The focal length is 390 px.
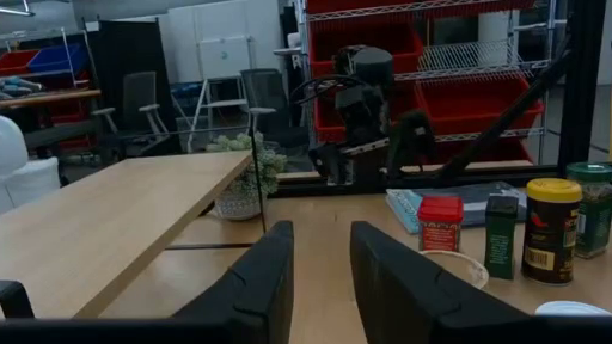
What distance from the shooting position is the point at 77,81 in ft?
12.015

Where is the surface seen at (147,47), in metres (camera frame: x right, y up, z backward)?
(-1.729, 1.361, -4.149)

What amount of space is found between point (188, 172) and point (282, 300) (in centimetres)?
39.8

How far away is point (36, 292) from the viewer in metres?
0.212

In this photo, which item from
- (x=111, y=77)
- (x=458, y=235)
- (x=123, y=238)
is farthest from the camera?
(x=111, y=77)

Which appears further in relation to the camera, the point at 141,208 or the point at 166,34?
the point at 166,34

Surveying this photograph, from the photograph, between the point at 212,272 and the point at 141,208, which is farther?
the point at 212,272

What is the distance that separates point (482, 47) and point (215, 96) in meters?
3.063

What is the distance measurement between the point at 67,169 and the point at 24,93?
28.60 inches

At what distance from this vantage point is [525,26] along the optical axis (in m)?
2.312

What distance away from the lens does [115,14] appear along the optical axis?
14.465ft

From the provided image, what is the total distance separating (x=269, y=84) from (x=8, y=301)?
10.605 feet

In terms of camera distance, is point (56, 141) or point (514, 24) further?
point (56, 141)

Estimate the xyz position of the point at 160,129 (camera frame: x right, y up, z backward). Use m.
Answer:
(-1.560, 0.455, -4.094)

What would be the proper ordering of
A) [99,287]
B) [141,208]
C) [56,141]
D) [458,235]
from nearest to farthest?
1. [99,287]
2. [141,208]
3. [458,235]
4. [56,141]

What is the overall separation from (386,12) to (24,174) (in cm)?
239.1

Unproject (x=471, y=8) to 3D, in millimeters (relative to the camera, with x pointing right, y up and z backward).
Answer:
(854, 844, -2026)

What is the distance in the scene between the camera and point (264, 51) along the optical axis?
4.401 m

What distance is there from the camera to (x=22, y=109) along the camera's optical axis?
322.0 cm

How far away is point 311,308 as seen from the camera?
41.2 cm

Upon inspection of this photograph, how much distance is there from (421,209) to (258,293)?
0.415m

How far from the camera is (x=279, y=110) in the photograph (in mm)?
3353

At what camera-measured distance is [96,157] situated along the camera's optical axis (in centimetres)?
351.8
